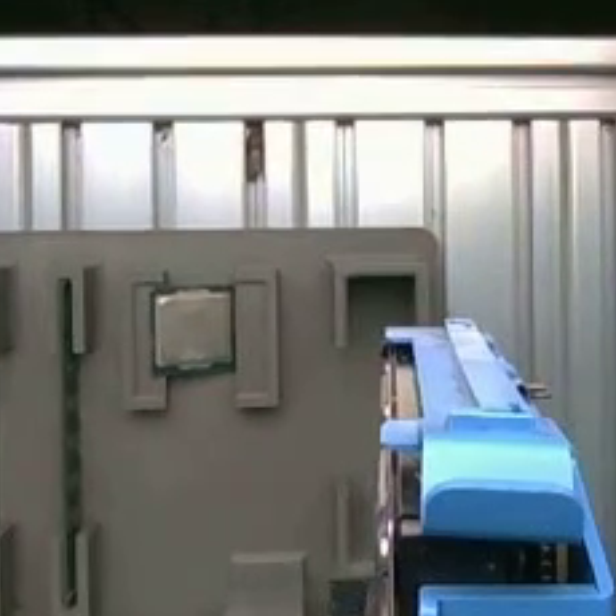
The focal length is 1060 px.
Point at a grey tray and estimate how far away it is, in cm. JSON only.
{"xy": [135, 499], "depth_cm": 45.7}
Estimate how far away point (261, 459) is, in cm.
46.1
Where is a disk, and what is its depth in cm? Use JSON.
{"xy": [488, 606], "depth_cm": 10.5}
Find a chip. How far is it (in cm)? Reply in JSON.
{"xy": [191, 330], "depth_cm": 45.2}
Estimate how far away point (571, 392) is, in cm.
48.5
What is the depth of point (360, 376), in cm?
46.5
